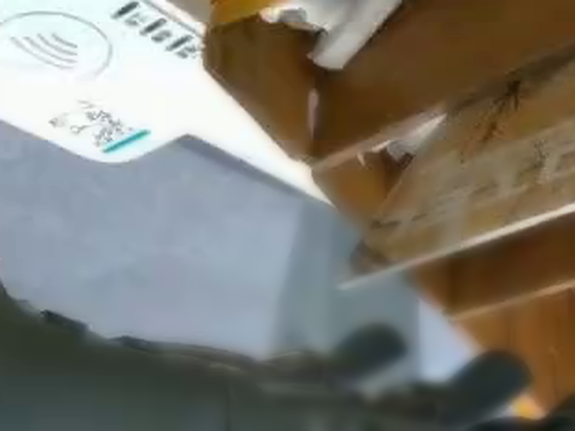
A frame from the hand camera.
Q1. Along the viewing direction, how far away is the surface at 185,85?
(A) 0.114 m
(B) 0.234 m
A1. B

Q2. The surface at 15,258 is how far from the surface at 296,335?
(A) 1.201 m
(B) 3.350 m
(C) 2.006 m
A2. A

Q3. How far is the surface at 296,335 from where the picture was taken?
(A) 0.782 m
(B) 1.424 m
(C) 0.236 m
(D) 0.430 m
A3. B

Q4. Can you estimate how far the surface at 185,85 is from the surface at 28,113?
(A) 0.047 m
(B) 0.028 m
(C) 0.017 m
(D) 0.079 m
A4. A

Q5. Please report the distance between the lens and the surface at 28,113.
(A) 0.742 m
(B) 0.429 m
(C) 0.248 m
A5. C

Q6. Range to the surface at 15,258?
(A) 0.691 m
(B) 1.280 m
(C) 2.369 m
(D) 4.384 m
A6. C

